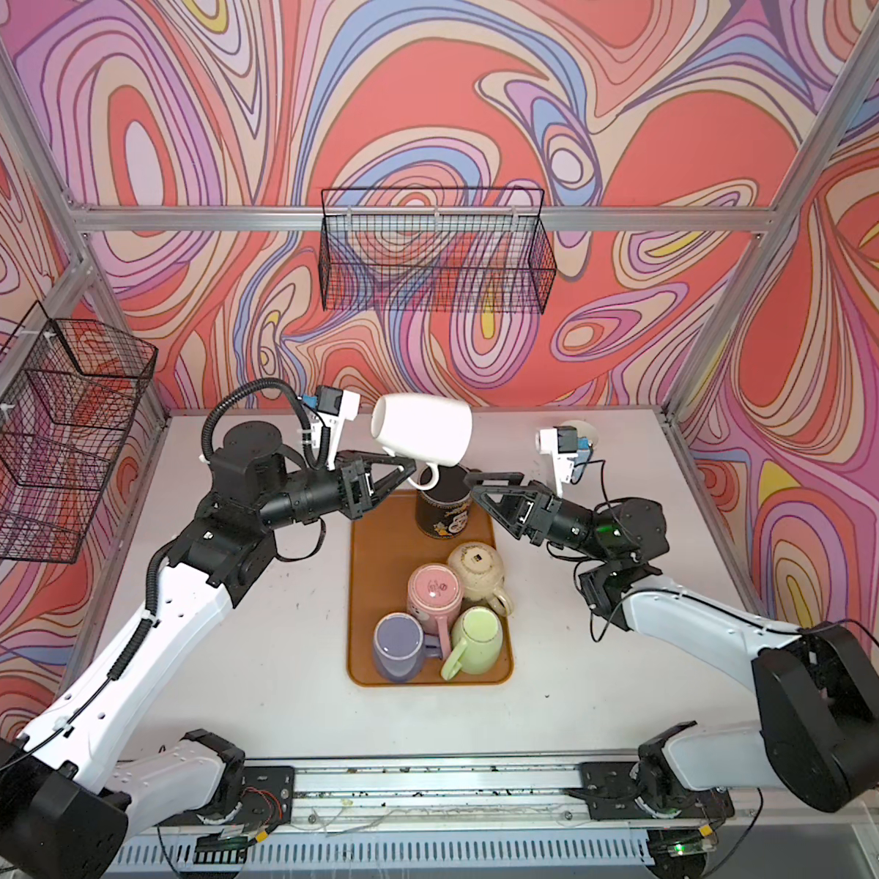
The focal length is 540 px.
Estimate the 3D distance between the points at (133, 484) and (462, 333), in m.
0.773
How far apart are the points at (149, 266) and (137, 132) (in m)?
0.229
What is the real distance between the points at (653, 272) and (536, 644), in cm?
72.1
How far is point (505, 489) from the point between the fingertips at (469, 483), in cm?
5.8
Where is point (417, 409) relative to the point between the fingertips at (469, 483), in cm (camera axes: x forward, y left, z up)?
-5.8, 7.0, 9.0
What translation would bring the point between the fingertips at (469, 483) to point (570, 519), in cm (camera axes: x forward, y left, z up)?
-2.0, -12.1, -4.4
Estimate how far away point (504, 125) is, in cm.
83.2
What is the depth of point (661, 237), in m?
0.965
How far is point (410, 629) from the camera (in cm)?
82.0
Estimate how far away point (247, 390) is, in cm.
48.0
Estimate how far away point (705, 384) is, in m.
1.161
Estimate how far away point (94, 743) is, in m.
0.400
